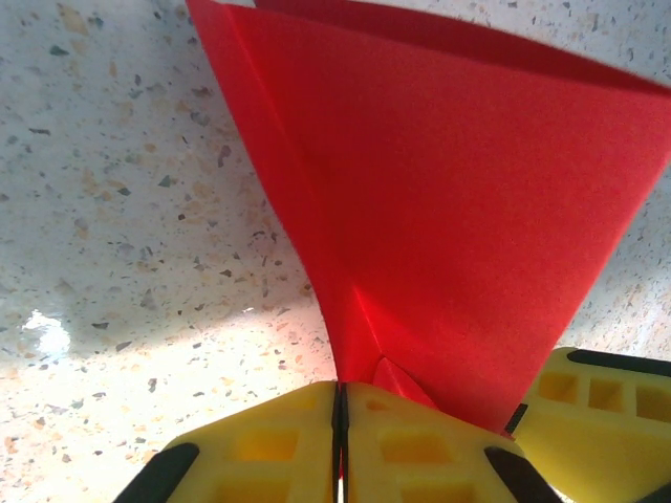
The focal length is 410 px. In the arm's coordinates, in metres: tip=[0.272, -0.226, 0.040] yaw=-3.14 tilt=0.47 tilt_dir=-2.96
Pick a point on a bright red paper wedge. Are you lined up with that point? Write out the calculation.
Bright red paper wedge: pixel (457, 170)
Going straight down, the gripper lands at: (294, 333)
Offset right in the image ≈ 0.018 m
Offset up in the image ≈ 0.053 m
Image right, in the arm's axes = (cos(yaw), sin(yaw)) = (cos(-3.14), sin(-3.14)) = (-1.000, -0.002)
Image up, in the arm's axes = (-sin(yaw), cos(yaw)) = (0.002, -1.000)
Move = offset right × image right + offset up × image up = 0.018 × (-1.000, -0.002) + 0.053 × (0.002, -1.000) = (-0.018, -0.053) m
New position = tip + move = (0.272, -0.226) + (-0.018, -0.053) = (0.254, -0.279) m
Distance to move = √((-0.018)² + (-0.053)²) = 0.056 m
Lined up (within 0.02 m)? 0.056 ≥ 0.02, so no
